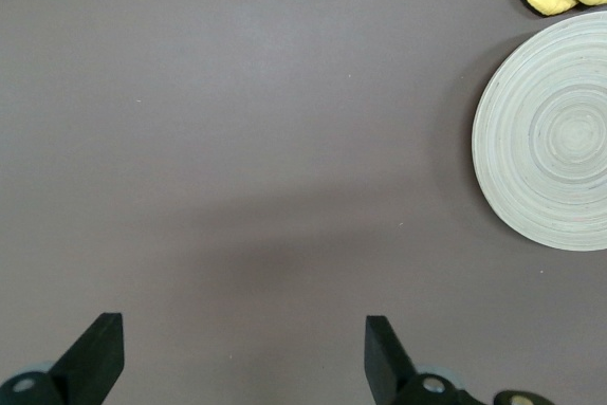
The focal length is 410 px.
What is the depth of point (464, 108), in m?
0.537
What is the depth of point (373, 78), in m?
0.533
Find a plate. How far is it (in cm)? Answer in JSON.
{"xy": [539, 126], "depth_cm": 52.6}
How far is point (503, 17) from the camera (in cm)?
51.8
